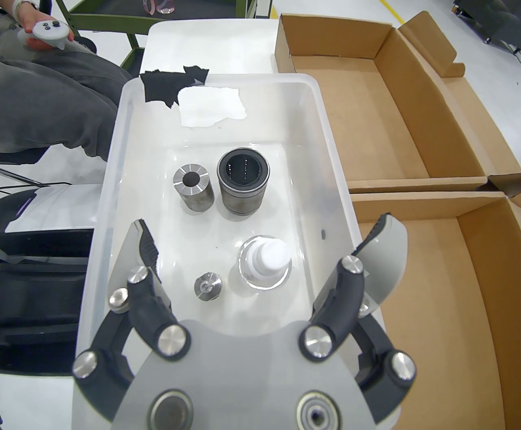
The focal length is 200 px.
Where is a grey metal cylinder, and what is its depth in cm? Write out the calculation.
Position in the image: (192, 184)
Opposite edges: (187, 164), (199, 211)
Apparent size = √((199 − 187)² + (211 − 164)²) = 49 px
Physical size ≈ 5.6 cm
Distance = focal length × physical size / apparent size = 200 × 5.6 / 49 = 22.9 cm
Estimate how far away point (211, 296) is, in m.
0.179
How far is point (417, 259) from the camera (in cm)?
23.8
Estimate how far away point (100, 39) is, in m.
1.288
